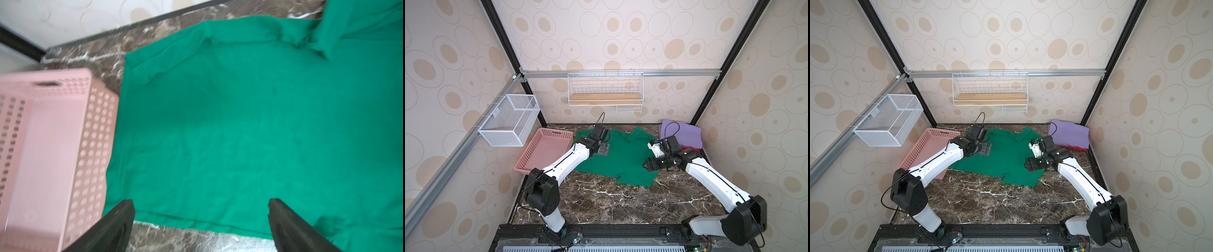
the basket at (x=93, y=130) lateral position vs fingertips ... left by 18.7 centimetres
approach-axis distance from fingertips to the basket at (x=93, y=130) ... 15.6 centimetres
